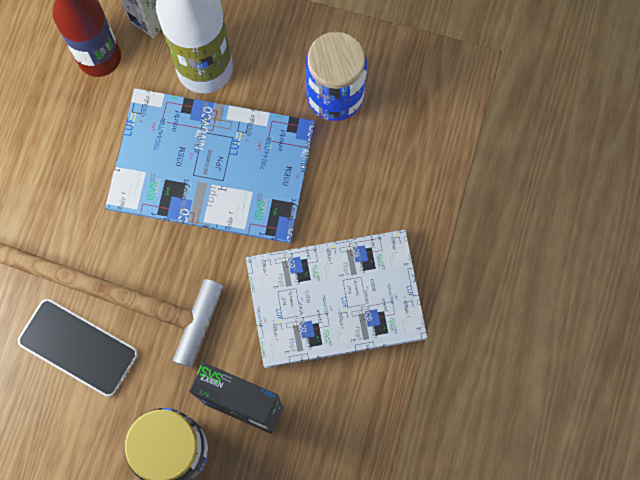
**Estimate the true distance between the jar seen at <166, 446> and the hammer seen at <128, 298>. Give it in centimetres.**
21

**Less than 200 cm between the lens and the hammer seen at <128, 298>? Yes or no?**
yes

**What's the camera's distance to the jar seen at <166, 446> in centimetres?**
125

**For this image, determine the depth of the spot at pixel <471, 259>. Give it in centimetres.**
228

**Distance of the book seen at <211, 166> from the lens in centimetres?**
143

